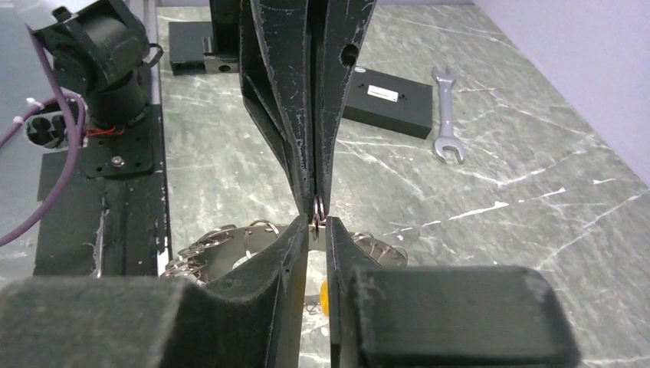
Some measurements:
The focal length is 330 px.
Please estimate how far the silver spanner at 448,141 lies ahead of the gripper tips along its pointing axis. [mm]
I'd say 290 millimetres.
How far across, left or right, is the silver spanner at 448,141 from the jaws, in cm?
Around 18.1 centimetres right.
